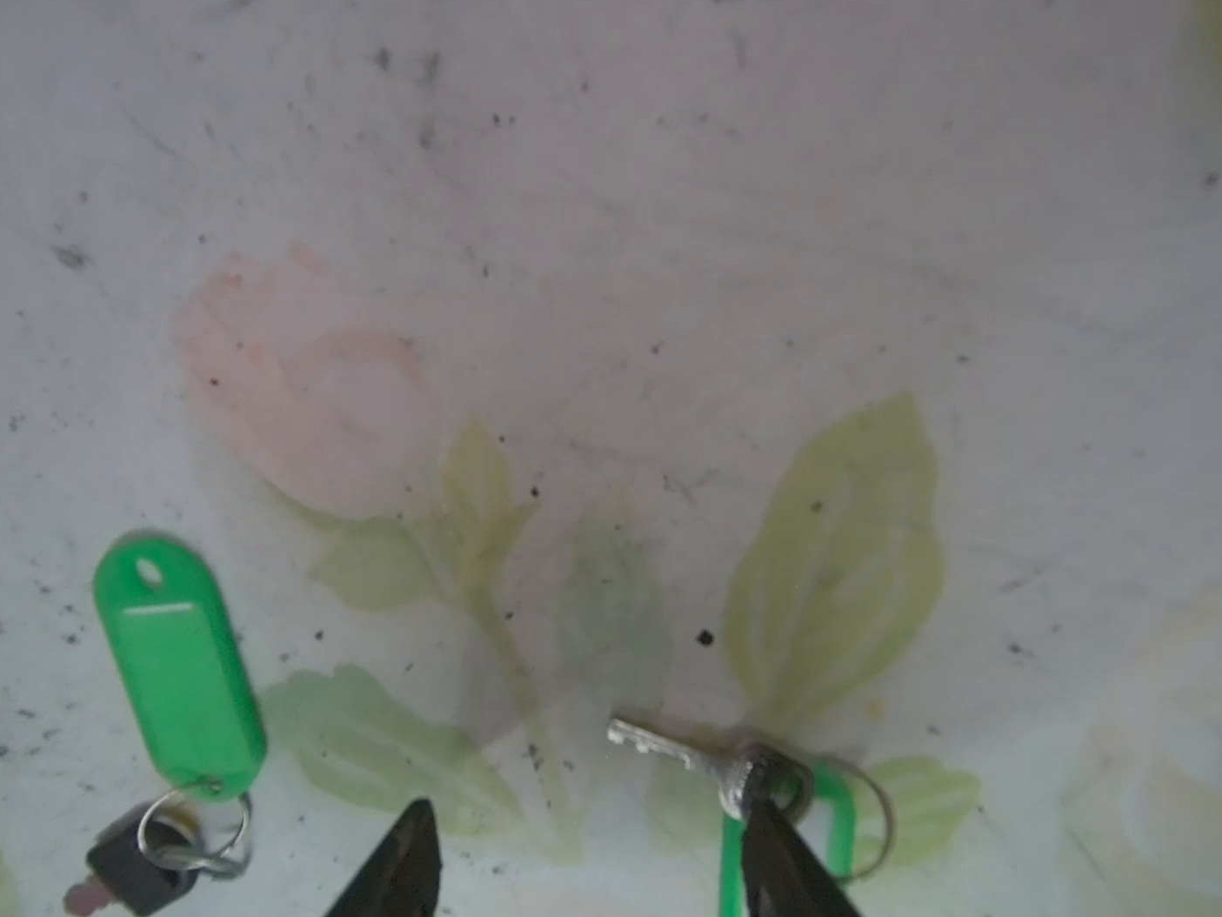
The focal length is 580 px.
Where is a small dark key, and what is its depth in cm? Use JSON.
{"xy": [128, 882], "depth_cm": 11.8}
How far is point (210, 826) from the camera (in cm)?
11.6
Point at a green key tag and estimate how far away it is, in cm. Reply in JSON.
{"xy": [163, 613], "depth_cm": 10.1}
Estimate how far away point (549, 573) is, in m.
0.096
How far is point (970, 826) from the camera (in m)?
0.102
